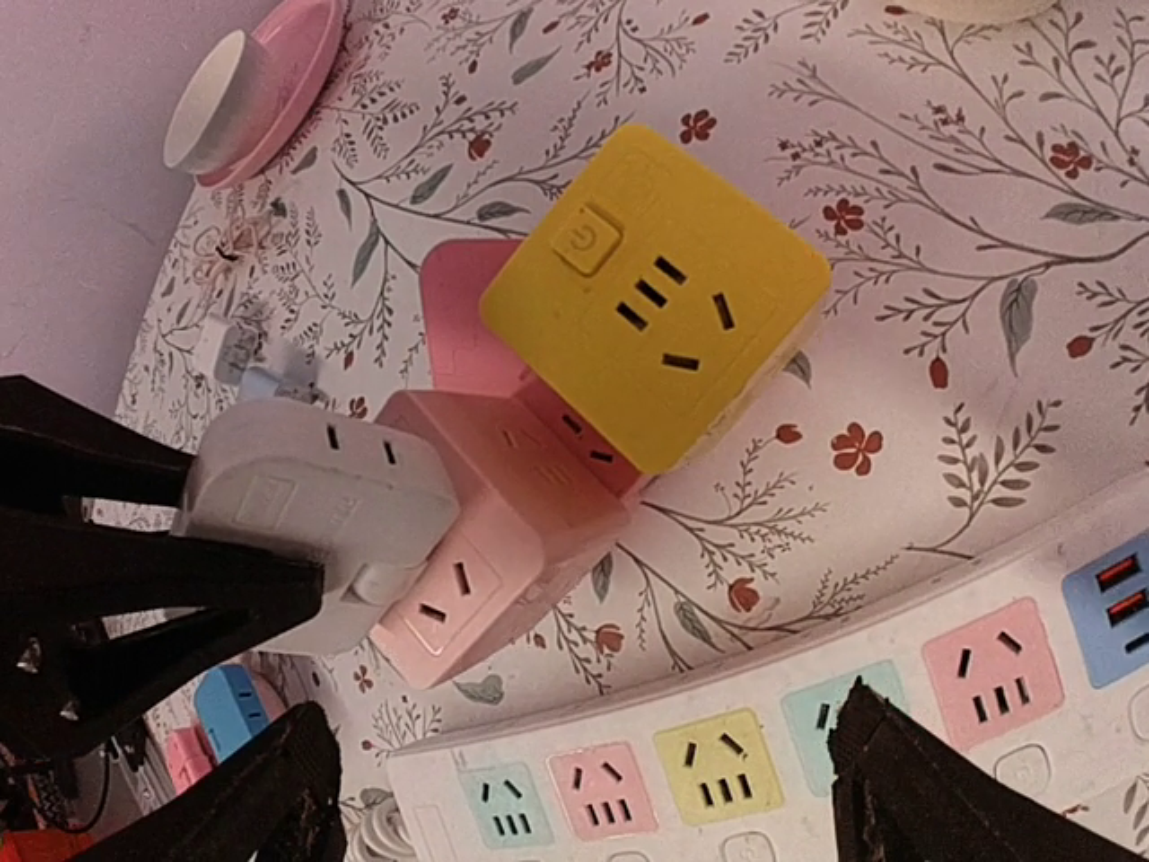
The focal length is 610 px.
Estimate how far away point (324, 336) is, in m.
0.327
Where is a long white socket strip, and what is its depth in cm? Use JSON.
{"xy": [1063, 758], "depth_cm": 11.0}
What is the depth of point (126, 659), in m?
0.101
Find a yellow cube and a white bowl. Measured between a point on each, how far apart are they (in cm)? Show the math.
Yellow cube: pixel (656, 295), depth ≈ 12.4 cm
White bowl: pixel (228, 103), depth ≈ 34.0 cm
Difference across the image ≈ 32.8 cm
Depth difference = 34.0 - 12.4 = 21.6 cm
Total distance = √(difference across the image² + depth difference²) = √(32.8² + 21.6²) = 39.3 cm
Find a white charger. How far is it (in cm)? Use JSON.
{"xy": [342, 492], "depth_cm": 10.8}
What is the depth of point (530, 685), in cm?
22.9
